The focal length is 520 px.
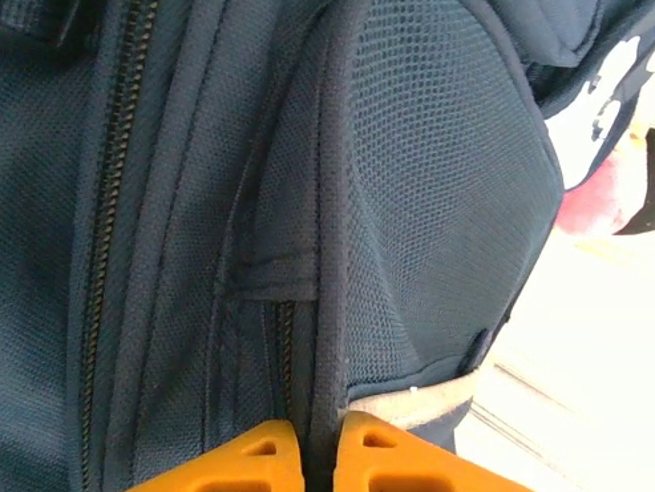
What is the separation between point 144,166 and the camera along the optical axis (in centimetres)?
8.6

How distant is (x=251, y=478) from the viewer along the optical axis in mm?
70

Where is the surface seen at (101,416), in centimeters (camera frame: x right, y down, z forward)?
(-4.5, 3.4, 10.0)

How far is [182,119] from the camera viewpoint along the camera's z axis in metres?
0.08

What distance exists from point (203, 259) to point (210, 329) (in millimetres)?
14

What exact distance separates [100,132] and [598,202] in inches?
19.44

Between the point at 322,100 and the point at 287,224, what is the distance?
0.02 meters

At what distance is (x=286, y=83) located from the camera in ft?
0.29

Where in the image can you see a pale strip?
[423,403]

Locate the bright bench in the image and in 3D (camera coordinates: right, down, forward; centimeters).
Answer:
[635, 390], at (40.5, 19.0, 68.5)

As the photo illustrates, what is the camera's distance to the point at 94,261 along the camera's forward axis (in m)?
0.09

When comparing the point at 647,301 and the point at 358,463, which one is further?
the point at 647,301

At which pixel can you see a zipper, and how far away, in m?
(110,232), 0.089 m

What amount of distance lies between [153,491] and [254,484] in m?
0.01

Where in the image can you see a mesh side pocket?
[437, 177]

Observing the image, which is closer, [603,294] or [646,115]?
[646,115]

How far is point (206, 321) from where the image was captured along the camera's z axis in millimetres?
100

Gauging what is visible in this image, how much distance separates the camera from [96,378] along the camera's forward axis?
98mm

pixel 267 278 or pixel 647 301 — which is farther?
pixel 647 301

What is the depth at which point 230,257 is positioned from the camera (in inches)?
3.81

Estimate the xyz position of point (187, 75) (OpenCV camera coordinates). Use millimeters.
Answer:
(-22, -27, 81)

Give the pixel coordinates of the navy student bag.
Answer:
(11, 283)
